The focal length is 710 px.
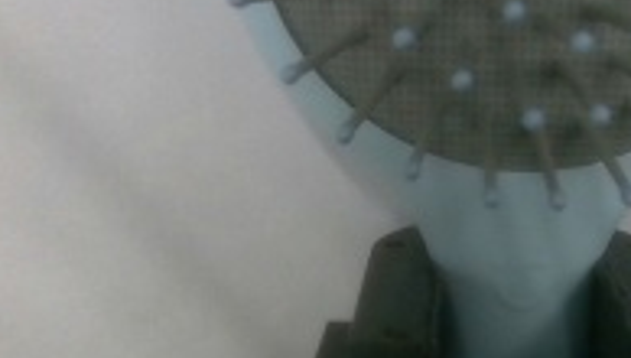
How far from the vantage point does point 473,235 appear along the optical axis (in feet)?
0.276

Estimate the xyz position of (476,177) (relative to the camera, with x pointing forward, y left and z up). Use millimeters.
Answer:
(83, -19, 0)

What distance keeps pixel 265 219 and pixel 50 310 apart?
0.147 feet

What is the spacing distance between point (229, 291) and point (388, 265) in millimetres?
52

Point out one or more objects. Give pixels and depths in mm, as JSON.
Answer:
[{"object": "hairbrush", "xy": [522, 24], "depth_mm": 77}]

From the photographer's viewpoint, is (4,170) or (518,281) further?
(4,170)

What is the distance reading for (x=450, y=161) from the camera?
84mm

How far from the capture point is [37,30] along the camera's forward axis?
13.1 centimetres

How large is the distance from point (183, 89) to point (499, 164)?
0.214ft

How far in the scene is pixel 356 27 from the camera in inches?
3.28

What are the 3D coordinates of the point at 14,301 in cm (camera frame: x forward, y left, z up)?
(14.2, 5.5, -2.3)

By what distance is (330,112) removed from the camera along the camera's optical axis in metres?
0.088

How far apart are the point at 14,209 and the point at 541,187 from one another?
0.098m

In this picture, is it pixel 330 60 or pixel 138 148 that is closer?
pixel 330 60

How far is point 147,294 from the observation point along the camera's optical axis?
0.450 ft

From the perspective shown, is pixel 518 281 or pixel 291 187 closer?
pixel 518 281

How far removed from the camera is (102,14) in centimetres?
12.8

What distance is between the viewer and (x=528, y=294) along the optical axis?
0.271 ft
